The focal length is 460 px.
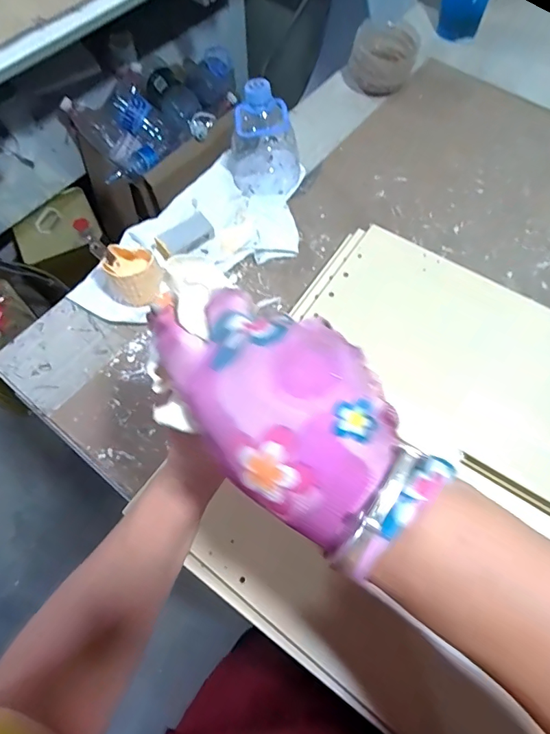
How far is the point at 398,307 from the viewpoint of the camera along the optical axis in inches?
20.17

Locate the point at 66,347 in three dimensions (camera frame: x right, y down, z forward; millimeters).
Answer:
(-252, -24, 556)

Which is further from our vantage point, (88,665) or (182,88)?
(182,88)

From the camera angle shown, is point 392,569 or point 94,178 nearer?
point 392,569

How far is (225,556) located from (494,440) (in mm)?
298

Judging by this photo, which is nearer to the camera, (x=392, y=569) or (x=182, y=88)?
(x=392, y=569)

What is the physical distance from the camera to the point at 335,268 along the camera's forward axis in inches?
20.64

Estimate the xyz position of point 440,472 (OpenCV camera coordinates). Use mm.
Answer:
(64, 41, 177)

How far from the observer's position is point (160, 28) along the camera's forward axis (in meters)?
1.468

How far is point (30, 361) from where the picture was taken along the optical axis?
1.774 ft

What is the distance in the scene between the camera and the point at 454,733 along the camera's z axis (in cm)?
33.4

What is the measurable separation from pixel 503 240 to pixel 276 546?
493 millimetres

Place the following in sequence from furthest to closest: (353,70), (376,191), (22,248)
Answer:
(22,248) → (353,70) → (376,191)

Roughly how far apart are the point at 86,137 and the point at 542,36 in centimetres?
115.4

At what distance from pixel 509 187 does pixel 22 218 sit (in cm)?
137.2

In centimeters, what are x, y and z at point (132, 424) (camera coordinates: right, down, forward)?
(-15.6, 6.3, 50.2)

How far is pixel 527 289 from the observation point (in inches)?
22.88

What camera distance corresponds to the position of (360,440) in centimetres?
18.5

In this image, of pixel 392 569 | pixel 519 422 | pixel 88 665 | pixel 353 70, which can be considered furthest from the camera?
pixel 353 70

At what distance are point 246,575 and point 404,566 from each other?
0.806ft

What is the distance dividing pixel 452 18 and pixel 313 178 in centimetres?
42.9

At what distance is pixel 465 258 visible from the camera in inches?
23.36

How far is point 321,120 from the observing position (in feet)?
2.371
